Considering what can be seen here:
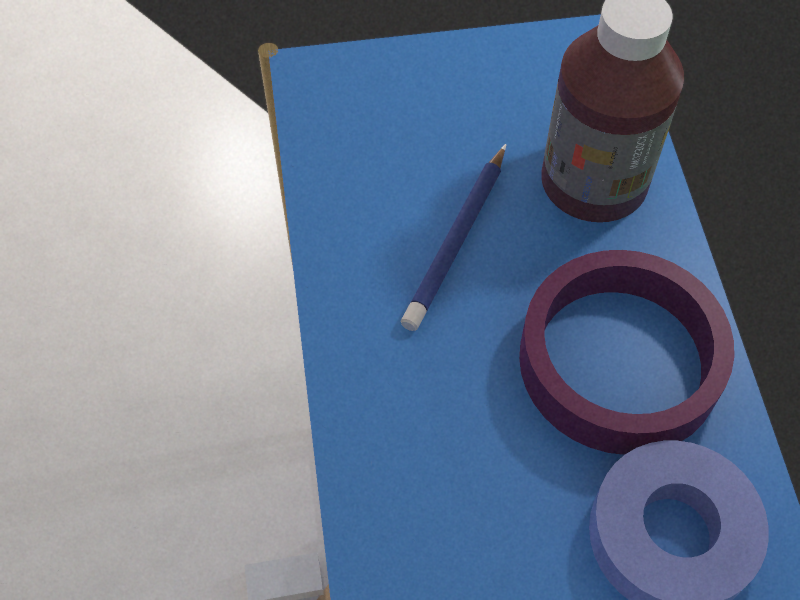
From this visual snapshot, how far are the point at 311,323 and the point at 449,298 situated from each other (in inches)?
2.67

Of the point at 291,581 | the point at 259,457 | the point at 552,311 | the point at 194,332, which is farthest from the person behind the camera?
the point at 194,332

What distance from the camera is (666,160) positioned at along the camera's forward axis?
1.860 feet

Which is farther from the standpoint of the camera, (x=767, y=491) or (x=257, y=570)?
(x=257, y=570)

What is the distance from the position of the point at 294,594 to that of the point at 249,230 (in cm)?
41.1

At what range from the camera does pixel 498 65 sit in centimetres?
60.1

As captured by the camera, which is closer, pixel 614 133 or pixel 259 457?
pixel 614 133

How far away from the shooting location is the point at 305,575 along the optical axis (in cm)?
97.0

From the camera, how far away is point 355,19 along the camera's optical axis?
7.828 feet

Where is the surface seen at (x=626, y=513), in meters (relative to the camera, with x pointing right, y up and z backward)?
(0.094, -0.089, -0.449)

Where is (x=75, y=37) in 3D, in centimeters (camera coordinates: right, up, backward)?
(-40.0, 32.4, -133.0)

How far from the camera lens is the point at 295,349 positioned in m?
1.11

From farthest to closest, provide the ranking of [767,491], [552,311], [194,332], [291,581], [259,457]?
1. [194,332]
2. [259,457]
3. [291,581]
4. [552,311]
5. [767,491]

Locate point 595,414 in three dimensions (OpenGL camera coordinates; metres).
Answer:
(0.084, -0.049, -0.466)

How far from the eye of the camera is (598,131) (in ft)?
1.60

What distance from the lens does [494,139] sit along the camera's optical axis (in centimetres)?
57.4

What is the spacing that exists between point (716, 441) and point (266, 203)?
2.599ft

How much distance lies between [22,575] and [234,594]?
19.6 centimetres

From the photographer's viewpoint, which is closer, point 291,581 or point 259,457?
point 291,581

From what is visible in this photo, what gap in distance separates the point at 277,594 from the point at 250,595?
2.4 centimetres

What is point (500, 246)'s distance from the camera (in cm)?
53.9

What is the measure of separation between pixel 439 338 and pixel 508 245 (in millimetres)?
64

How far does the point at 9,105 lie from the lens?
1275 mm
